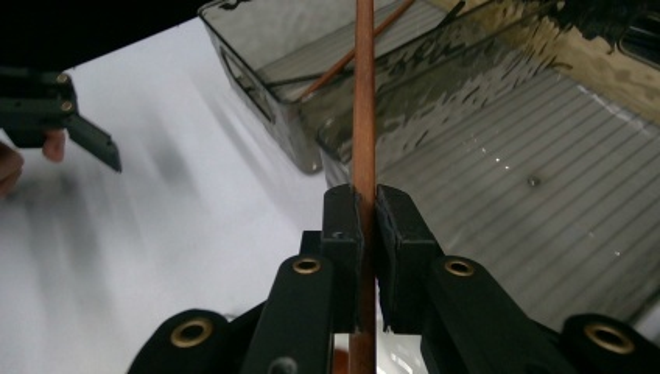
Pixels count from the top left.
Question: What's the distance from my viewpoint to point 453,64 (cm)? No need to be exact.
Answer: Its depth is about 22 centimetres.

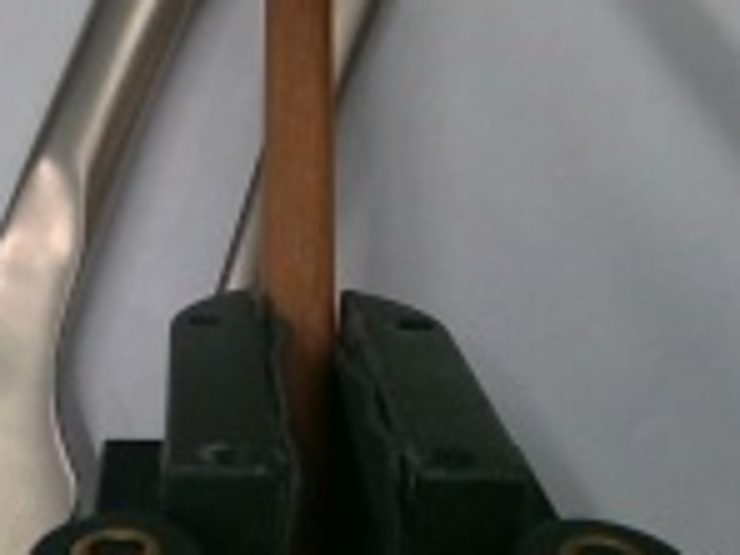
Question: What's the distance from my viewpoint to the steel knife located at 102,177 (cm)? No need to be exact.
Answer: Its depth is about 13 centimetres.

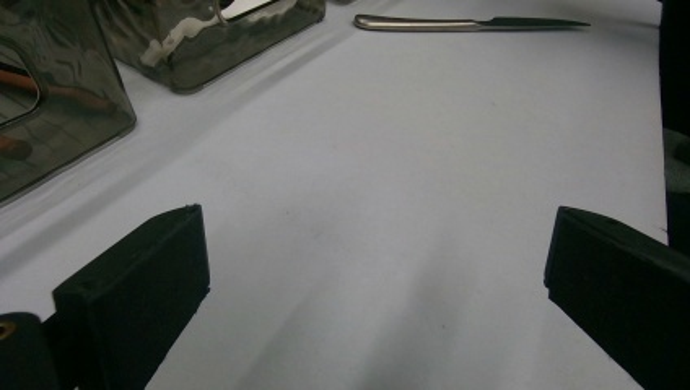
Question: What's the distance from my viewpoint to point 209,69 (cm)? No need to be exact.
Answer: Its depth is about 21 centimetres.

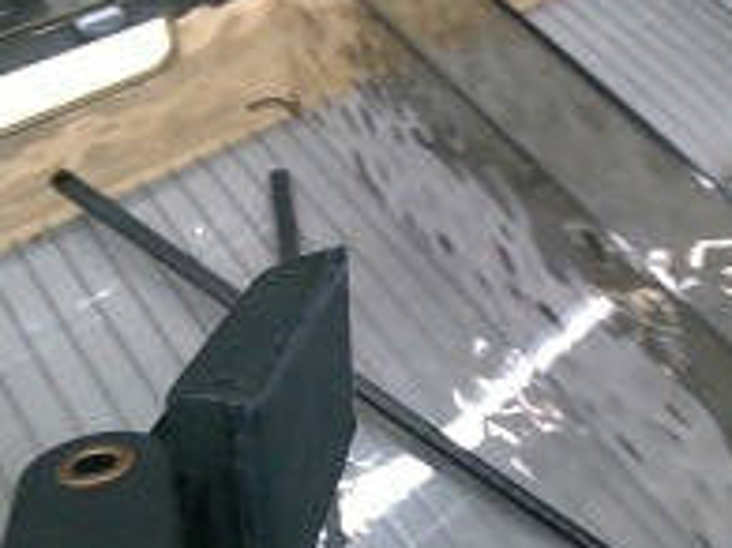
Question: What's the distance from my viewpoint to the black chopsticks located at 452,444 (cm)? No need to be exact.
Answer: Its depth is about 22 centimetres.

